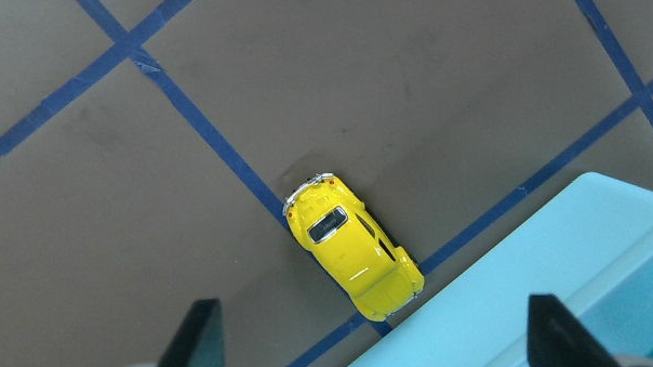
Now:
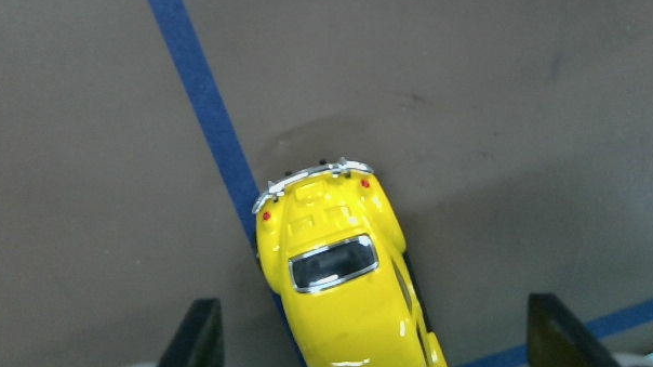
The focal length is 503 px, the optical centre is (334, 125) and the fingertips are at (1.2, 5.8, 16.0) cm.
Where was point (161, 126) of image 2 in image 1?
[224, 190]
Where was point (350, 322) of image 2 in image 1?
[343, 249]
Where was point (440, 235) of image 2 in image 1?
[383, 193]
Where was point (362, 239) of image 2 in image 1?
[338, 209]
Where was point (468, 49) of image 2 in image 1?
[360, 98]
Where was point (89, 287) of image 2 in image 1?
[215, 283]
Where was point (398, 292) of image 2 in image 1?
[363, 229]
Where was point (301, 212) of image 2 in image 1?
[305, 206]
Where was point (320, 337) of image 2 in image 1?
[332, 259]
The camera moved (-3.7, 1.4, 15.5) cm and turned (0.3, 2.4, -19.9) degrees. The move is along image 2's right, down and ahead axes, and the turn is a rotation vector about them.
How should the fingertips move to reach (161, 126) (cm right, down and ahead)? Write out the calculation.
Match in image 1: (224, 190)
Lens distortion: small
Corrected for the turn = (224, 190) rotated by (-0.3, -2.4, 19.9) degrees = (186, 148)
Disparity in x = 186 - 161 = 25 px
Pixels from centre = 186 - 334 = -148 px
Depth = (focal length · move right - pixels from centre · move ahead) / disparity = (503 · (-3.7) - (-148) · 15.5) / 25 = (-1861.1 - (-2294)) / 25 = 432.9 / 25 = 17.3 cm
Right of the camera = (x - centre x) · depth / focal length = (161 - 334) · 17.3 / 503 = -6.0 cm
Down from the camera = (y - centre y) · depth / focal length = (126 - 125) · 17.3 / 503 = 0.0 cm
Offset = (right, down, depth) - fingertips = (-6.0, 0.0, 17.3) - (1.2, 5.8, 16.0) = (-7.2, -5.8, 1.3) cm
Would closing now pinch that exact spot? no
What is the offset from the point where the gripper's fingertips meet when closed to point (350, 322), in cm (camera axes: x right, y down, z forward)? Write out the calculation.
Match in image 1: (343, 249)
Lens distortion: small
Corrected for the turn = (343, 249) rotated by (-0.3, -2.4, 19.9) degrees = (279, 244)
Disparity in y = 244 - 322 = -78 px
Pixels from centre = 244 - 125 = 119 px
Depth = (focal length · move down - pixels from centre · move ahead) / disparity = (503 · 1.4 - 119 · 15.5) / (-78) = (704.2 - 1844.5) / (-78) = -1140.3 / (-78) = 14.6 cm
Right of the camera = (x - centre x) · depth / focal length = (350 - 334) · 14.6 / 503 = 0.5 cm
Down from the camera = (y - centre y) · depth / focal length = (322 - 125) · 14.6 / 503 = 5.7 cm
Offset = (right, down, depth) - fingertips = (0.5, 5.7, 14.6) - (1.2, 5.8, 16.0) = (-0.7, -0.1, -1.4) cm
Would closing now pinch that exact spot? yes
